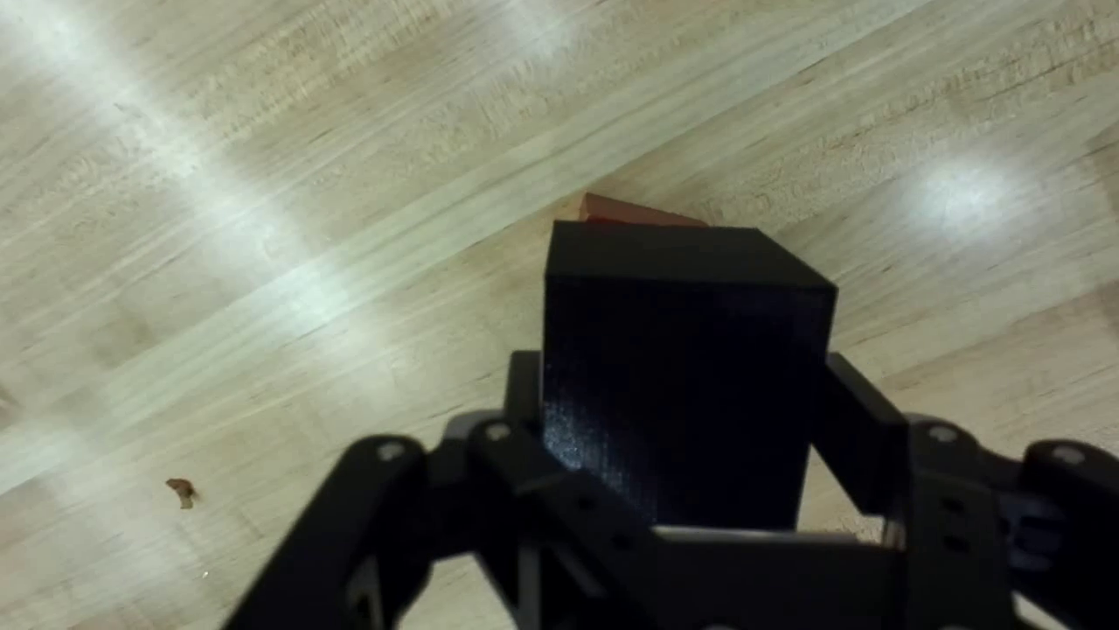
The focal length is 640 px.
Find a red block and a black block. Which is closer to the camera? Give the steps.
Red block: pixel (635, 210), depth ≈ 25.2 cm
Black block: pixel (691, 349), depth ≈ 14.0 cm
Depths: 14.0 < 25.2
Closer: black block
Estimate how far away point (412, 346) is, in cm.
28.2
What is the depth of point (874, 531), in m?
0.30
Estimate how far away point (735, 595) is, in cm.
7.9
